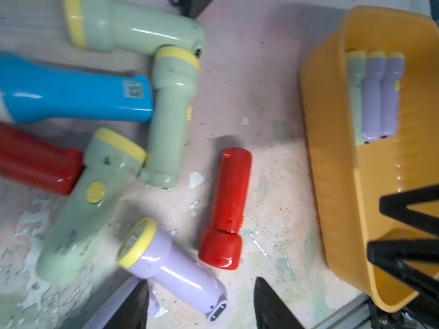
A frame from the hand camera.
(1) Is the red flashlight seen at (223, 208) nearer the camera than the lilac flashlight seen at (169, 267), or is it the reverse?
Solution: the lilac flashlight
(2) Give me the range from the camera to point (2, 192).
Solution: 0.138 m
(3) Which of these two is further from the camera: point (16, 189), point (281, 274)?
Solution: point (281, 274)
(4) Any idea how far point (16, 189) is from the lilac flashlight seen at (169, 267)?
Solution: 0.149 m
